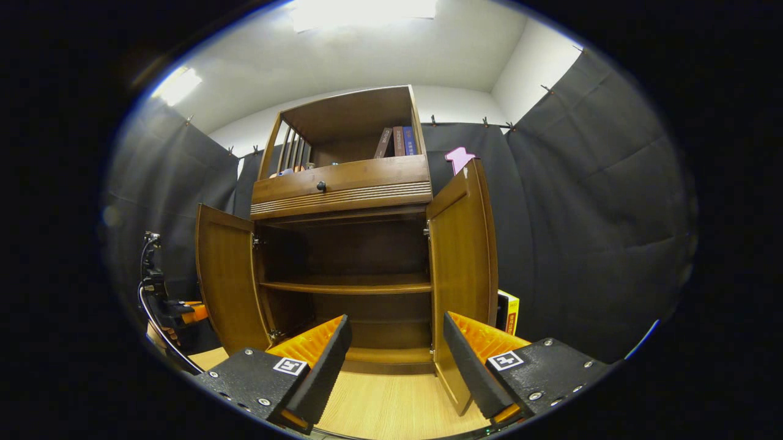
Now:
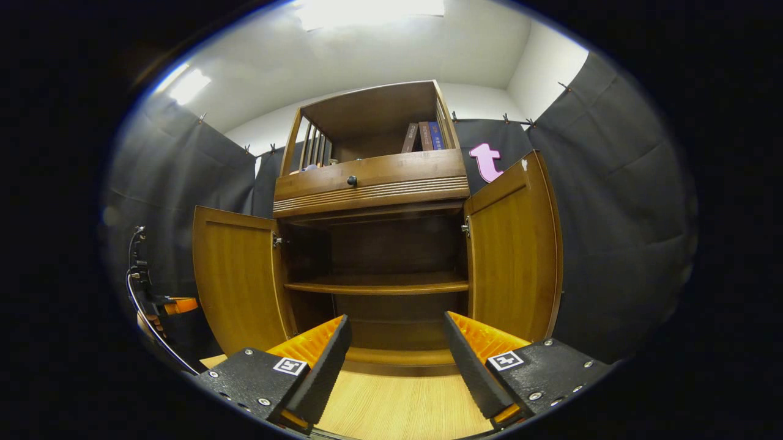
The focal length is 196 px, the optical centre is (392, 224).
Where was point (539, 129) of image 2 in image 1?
[519, 132]
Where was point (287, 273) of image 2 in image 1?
[264, 273]
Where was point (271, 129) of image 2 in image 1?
[255, 131]
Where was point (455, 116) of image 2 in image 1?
[434, 120]
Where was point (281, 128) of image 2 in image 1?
[264, 130]
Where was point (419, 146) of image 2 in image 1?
[392, 151]
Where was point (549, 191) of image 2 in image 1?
[485, 199]
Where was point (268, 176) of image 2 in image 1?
[249, 178]
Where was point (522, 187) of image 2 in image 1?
[464, 194]
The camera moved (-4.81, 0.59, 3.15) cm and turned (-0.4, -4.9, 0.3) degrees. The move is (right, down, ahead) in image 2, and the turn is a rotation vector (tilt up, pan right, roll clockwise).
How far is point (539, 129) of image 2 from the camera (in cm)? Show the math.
Same point in image 1: (519, 132)
Lens distortion: too large to triangulate
Estimated depth ≈ 94.6 cm
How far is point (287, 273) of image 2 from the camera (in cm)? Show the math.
Same point in image 1: (264, 273)
Lens distortion: too large to triangulate
Estimated depth ≈ 59.1 cm
